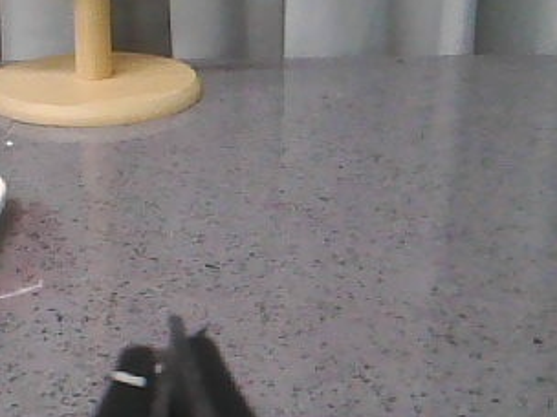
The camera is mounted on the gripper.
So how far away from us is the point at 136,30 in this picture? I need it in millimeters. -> Its depth is about 710 millimeters.
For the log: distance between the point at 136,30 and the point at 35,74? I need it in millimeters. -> I get 121 millimeters.
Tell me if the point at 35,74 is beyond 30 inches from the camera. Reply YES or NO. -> NO
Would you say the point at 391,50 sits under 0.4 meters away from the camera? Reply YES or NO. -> NO
